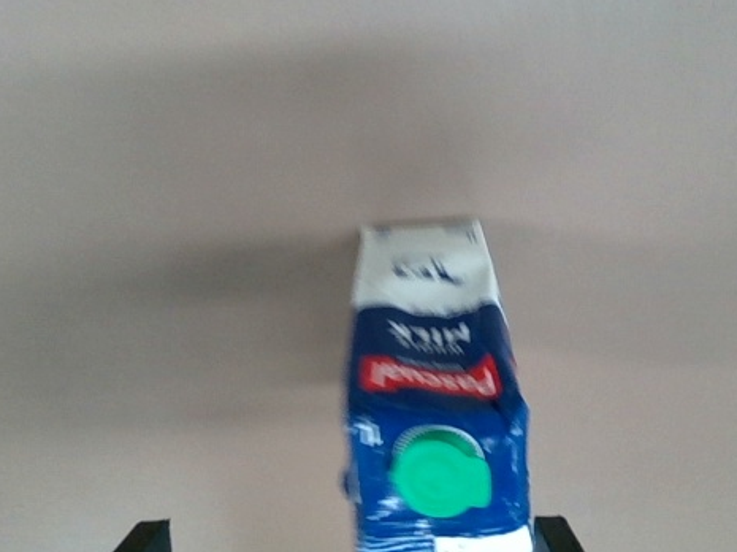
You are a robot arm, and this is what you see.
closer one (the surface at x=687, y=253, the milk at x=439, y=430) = the milk at x=439, y=430
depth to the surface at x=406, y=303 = 30.4 centimetres
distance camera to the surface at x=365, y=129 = 36.5 centimetres
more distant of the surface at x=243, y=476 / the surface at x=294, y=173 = the surface at x=243, y=476
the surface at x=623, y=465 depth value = 45.7 centimetres
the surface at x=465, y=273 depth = 32.7 centimetres
